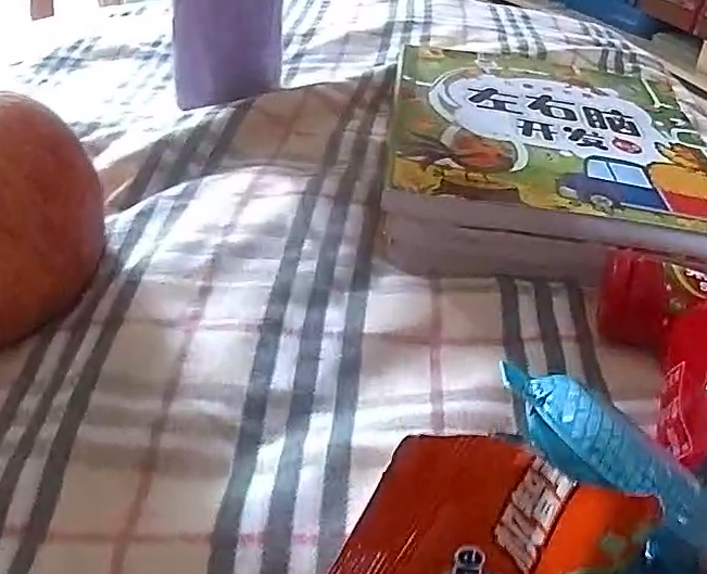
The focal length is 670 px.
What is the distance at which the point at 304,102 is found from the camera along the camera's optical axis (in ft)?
1.112

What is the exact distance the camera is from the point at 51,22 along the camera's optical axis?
51.9 centimetres

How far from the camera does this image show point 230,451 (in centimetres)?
17.4

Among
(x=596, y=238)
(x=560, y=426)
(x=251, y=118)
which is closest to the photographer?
(x=560, y=426)

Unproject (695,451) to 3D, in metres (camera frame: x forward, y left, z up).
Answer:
(0.131, -0.075, -0.034)

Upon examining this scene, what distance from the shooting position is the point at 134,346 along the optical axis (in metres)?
0.205

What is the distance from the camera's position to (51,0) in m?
2.066

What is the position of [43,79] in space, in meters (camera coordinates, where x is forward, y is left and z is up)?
(0.402, 0.209, 0.146)

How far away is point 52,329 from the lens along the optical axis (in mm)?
213

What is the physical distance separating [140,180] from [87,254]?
68 millimetres

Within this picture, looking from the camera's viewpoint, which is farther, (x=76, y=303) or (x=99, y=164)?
(x=99, y=164)

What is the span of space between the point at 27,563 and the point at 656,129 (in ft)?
1.055

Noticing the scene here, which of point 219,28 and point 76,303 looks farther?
point 219,28

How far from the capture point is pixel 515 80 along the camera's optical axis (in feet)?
1.103

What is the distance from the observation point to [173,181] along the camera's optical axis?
0.933 feet

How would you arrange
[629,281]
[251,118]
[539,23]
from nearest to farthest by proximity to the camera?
[629,281]
[251,118]
[539,23]

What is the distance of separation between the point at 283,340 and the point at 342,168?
110 mm

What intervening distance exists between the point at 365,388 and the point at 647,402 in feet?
0.288

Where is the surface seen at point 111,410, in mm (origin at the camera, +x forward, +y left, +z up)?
(184, 71, -32)

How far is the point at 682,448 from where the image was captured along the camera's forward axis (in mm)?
136

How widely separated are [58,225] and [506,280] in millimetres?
158

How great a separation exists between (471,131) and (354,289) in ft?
0.315

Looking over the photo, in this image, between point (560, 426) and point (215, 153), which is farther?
point (215, 153)
